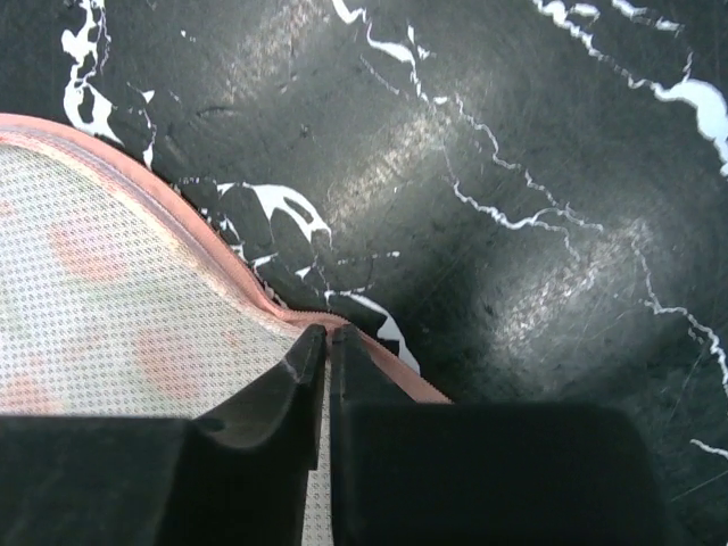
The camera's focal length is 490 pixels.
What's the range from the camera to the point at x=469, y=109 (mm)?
139

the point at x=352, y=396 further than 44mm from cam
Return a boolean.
True

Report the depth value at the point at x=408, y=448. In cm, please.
3.2

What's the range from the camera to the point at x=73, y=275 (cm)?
16.7

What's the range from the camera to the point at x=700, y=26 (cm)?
12.7

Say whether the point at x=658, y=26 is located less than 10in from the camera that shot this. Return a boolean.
True

